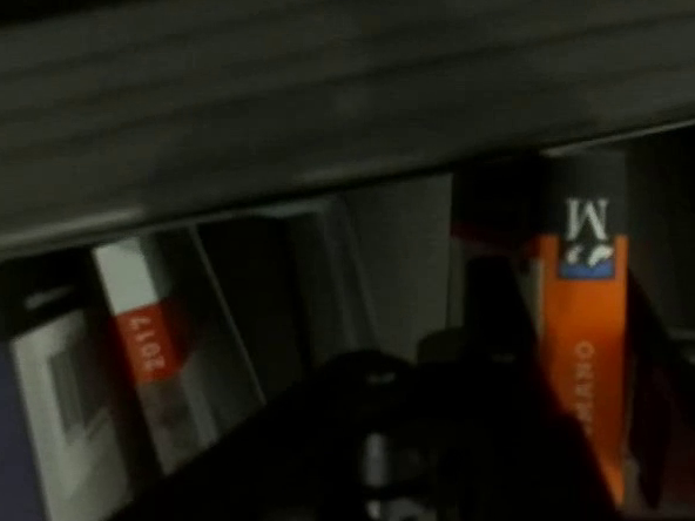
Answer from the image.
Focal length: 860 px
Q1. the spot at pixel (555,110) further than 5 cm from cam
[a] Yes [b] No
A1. [a]

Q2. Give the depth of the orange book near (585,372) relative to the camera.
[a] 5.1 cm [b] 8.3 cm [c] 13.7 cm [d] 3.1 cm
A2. [c]

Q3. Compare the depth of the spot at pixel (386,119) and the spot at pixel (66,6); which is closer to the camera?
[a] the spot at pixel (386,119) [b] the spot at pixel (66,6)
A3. [a]

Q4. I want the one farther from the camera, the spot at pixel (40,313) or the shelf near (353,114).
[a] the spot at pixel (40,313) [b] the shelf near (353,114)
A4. [a]

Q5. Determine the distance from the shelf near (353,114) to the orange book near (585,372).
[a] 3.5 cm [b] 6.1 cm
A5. [b]

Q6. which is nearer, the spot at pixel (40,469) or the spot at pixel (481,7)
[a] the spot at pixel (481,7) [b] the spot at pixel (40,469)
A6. [a]

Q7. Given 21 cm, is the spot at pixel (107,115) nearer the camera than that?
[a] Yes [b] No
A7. [a]

